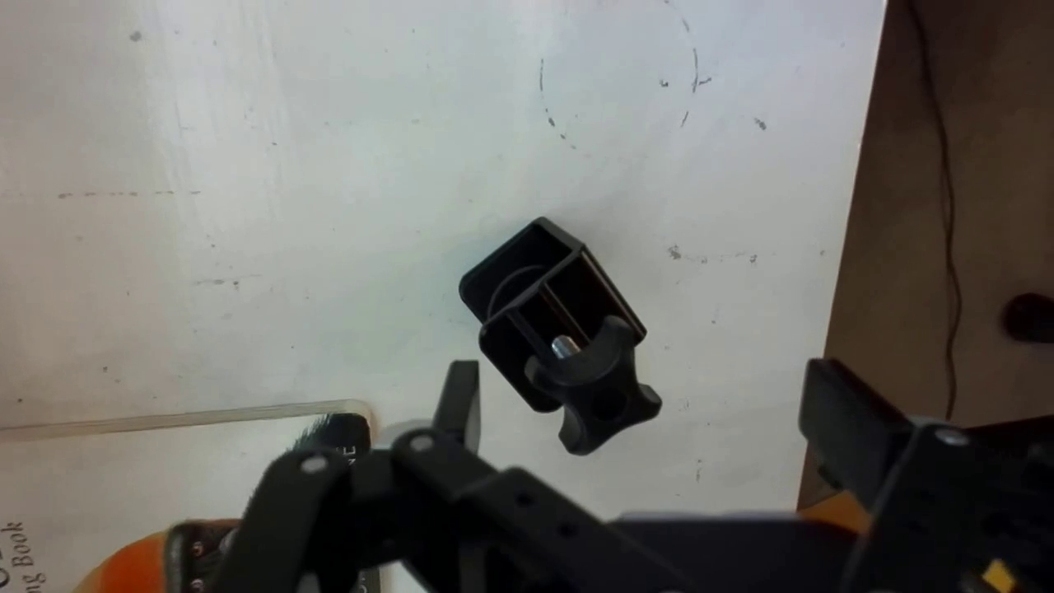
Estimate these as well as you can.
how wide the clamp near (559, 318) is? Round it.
5 cm
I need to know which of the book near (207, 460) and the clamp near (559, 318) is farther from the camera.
the book
